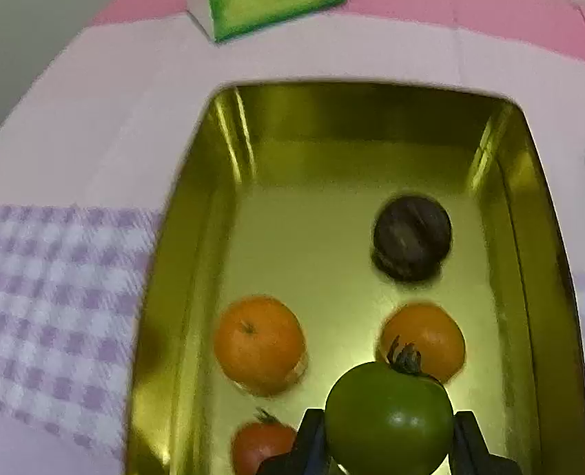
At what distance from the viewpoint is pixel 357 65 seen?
1.026 ft

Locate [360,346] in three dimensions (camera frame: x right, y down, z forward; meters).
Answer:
(0.032, 0.051, 0.193)

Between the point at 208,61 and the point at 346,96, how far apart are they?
16.2cm

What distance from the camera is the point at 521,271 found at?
20.0cm

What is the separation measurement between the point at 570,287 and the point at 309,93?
0.170 metres

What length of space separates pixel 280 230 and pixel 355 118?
0.082m

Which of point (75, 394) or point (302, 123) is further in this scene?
point (302, 123)

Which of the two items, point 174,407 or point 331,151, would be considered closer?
point 174,407

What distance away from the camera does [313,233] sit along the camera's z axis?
229 millimetres

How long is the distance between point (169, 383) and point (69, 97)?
299mm

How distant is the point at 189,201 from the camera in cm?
21.1

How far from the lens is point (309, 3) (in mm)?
355

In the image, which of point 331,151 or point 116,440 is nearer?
point 116,440

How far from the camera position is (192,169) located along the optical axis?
0.697ft

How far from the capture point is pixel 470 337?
0.618 ft

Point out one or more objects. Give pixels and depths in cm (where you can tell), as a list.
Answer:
- green tomato (390, 433): 9.3 cm
- red tomato (258, 449)
- gold tin (550, 286): 16.4 cm

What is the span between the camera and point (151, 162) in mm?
275

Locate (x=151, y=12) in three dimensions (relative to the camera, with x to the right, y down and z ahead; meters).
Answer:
(-0.171, -0.257, 0.415)
